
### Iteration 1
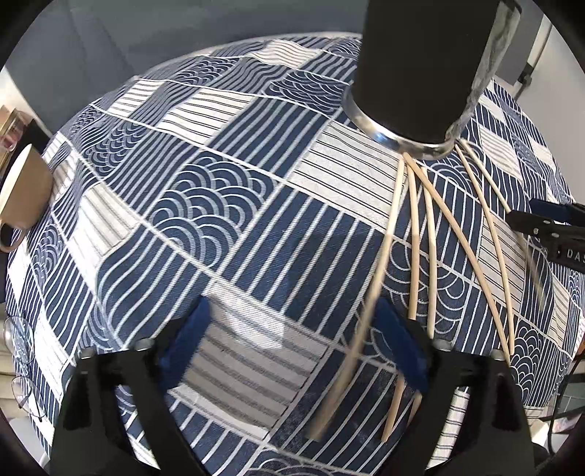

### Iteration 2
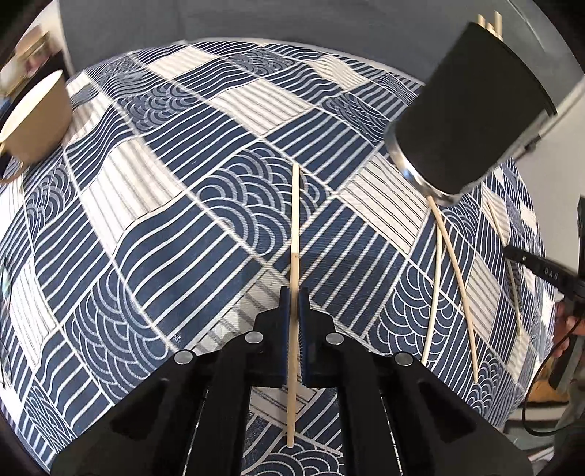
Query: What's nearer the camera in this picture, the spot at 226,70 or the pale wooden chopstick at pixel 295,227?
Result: pale wooden chopstick at pixel 295,227
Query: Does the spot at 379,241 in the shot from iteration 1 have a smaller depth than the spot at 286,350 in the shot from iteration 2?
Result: no
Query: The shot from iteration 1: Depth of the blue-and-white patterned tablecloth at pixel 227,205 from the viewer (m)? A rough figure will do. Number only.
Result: 0.14
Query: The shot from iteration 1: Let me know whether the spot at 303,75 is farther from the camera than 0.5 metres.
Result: no
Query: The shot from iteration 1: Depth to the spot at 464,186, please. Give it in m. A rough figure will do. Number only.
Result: 0.15
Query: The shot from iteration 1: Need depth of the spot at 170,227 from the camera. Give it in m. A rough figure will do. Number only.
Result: 0.14
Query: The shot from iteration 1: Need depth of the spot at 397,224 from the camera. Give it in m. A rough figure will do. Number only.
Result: 0.13
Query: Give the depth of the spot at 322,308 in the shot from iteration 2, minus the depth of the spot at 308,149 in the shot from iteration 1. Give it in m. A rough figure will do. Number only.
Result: -0.02
